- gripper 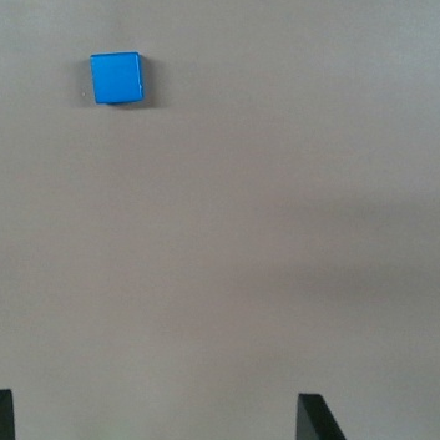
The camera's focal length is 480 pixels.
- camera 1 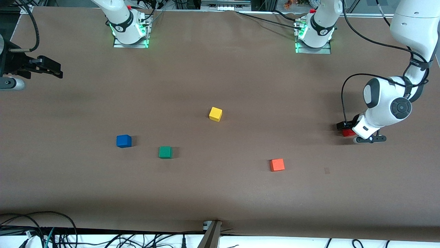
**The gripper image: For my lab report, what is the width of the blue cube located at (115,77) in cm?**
Something like 5.3cm.

